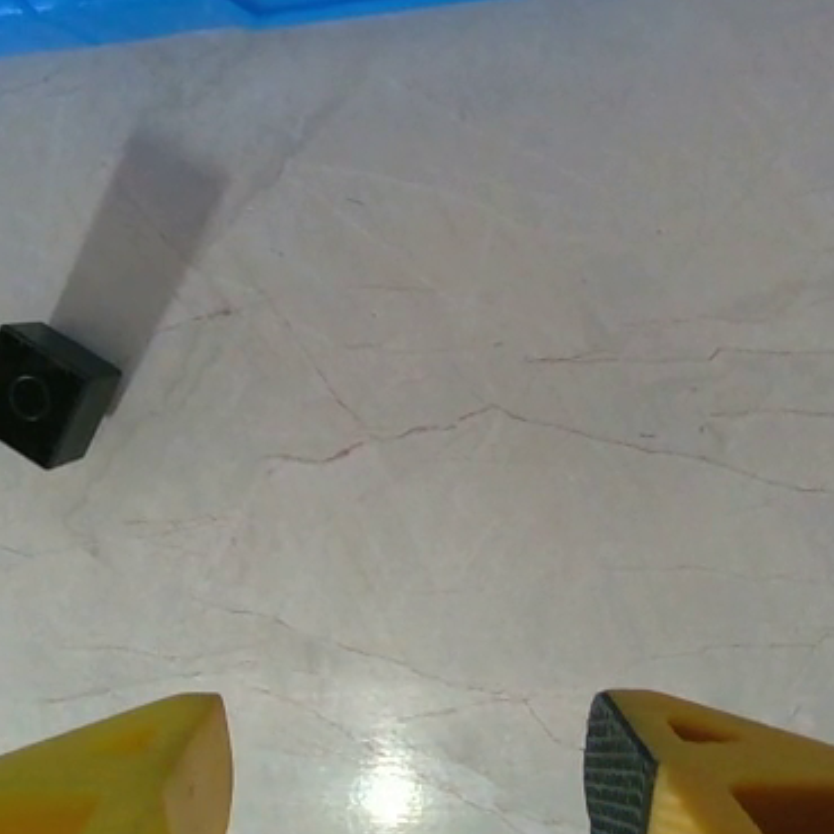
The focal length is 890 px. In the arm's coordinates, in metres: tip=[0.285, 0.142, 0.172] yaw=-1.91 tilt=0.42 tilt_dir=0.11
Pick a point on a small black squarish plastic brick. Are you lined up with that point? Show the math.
Small black squarish plastic brick: at (41, 393)
Going straight down, the gripper lands at: (514, 483)
Gap right in the image ≈ -0.133 m
Gap up in the image ≈ 0.027 m
Image right, in the arm's axes = (cos(yaw), sin(yaw)) = (cos(-1.91), sin(-1.91)) = (-0.333, -0.943)
Image up, in the arm's axes = (-sin(yaw), cos(yaw)) = (0.943, -0.333)
Move = gap right × image right + gap up × image up = -0.133 × (-0.333, -0.943) + 0.027 × (0.943, -0.333) = (0.070, 0.116) m
Target = tip + move = (0.285, 0.142) + (0.070, 0.116) = (0.355, 0.258) m
Length of the move = √(0.070² + 0.116²) = 0.135 m
Lined up (within 0.02 m)? 0.135 ≥ 0.02, so no
